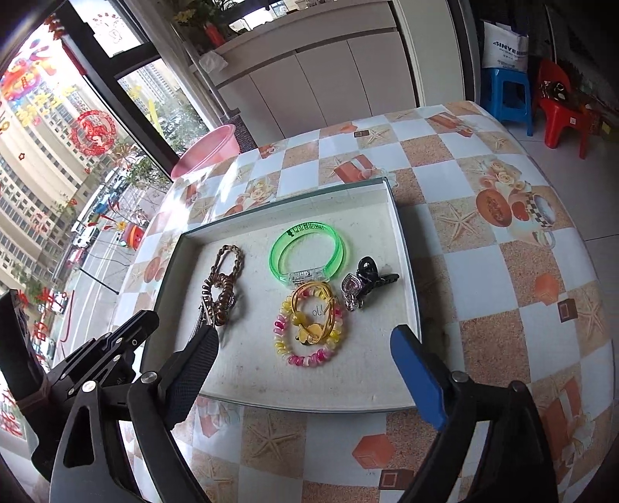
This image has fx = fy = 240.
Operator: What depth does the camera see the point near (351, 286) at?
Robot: approximately 202mm
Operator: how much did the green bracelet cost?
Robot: can't tell what it cost just from the photo.
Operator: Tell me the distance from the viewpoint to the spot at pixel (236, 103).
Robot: approximately 1156mm
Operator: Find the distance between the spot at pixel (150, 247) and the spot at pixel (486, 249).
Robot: approximately 524mm
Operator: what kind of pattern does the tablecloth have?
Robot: checkered squares with starfish prints
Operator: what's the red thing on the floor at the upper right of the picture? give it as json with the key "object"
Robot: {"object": "plastic stool"}
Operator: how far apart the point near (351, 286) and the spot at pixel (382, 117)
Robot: approximately 335mm
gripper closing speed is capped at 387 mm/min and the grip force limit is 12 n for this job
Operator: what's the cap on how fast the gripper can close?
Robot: the gripper's closing speed is capped at 387 mm/min.
